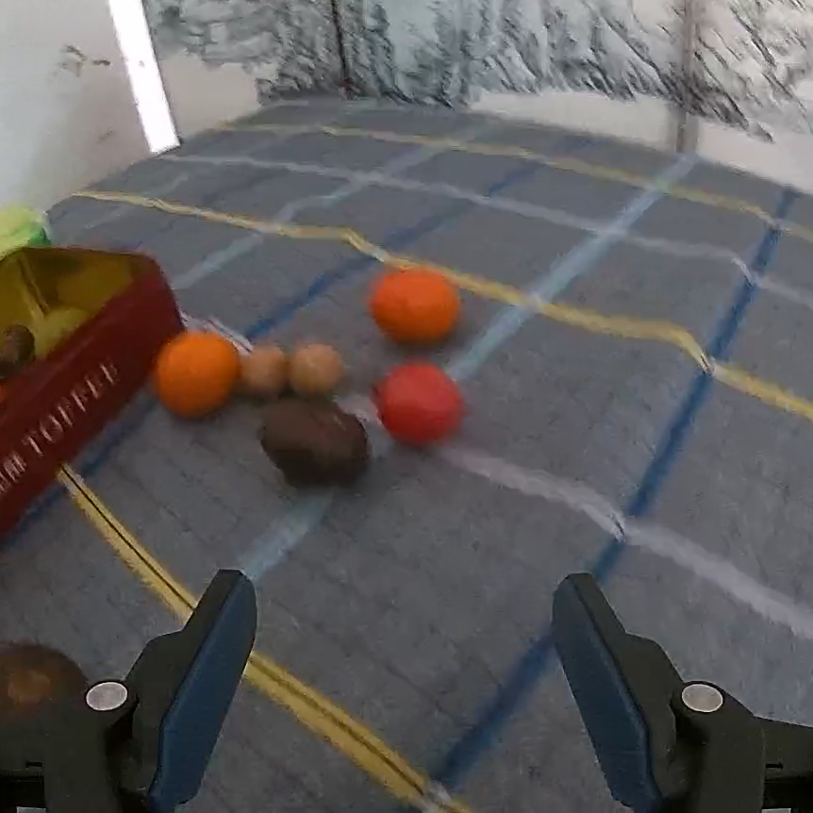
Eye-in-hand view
Measured from the camera, what are the coordinates of the red ball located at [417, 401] along x right, y forward, z up? Please use inches. (0.3, 8.4, 0.4)
Give the 3D coordinates of the brown disc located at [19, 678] relative to the camera origin, in inches, with the axis convention x right, y forward, z up. (-4.5, 5.3, -2.9)
